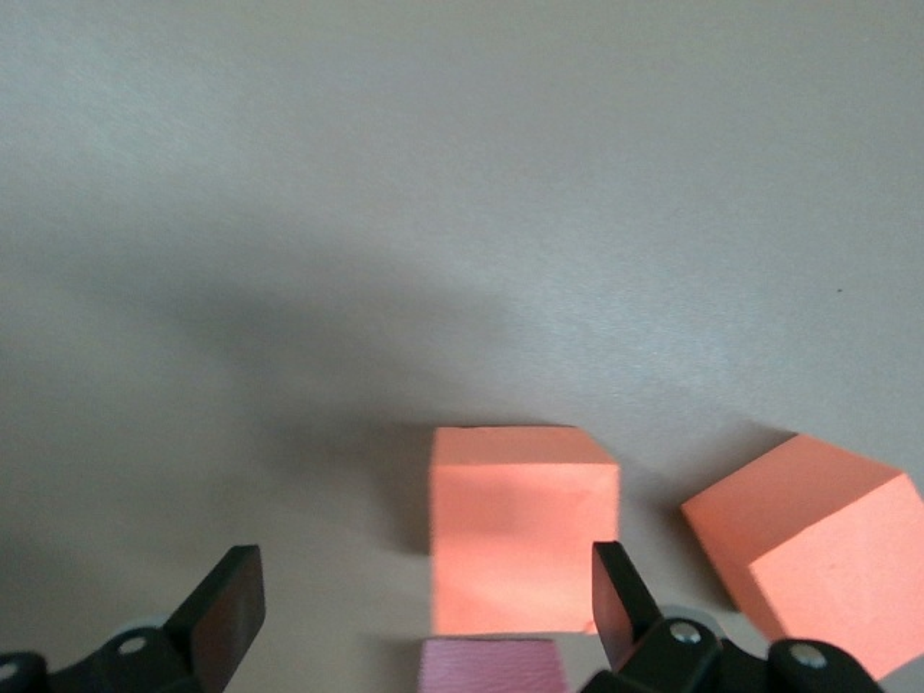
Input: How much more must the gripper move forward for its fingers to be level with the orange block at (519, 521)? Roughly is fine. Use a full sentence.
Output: Depth-wise, along the approach, the orange block at (519, 521) lies in front of the fingers by 2 centimetres.
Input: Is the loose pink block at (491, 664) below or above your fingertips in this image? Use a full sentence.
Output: The loose pink block at (491, 664) appears below the fingertips in the image.
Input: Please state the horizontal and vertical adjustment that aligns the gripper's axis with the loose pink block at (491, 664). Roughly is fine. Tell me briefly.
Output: Move 2 centimetres right and 8 centimetres down.
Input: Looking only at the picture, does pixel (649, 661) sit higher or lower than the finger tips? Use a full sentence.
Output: Pixel (649, 661) is lower in the picture.
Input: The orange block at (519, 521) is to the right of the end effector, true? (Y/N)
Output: Y
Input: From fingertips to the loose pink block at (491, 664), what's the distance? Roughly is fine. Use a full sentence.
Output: The separation between the fingertips and the loose pink block at (491, 664) measures 10 centimetres.
